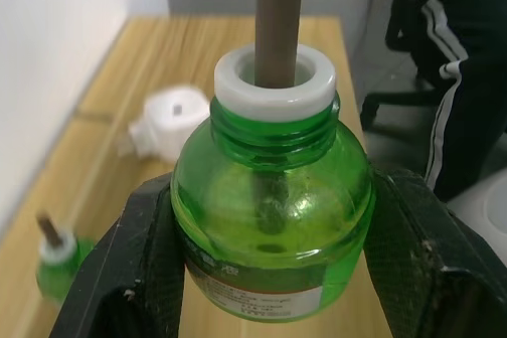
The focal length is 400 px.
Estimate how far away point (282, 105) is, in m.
0.063
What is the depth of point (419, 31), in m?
0.881
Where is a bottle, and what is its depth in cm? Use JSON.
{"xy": [273, 193], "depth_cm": 7.2}
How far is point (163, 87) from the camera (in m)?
0.448
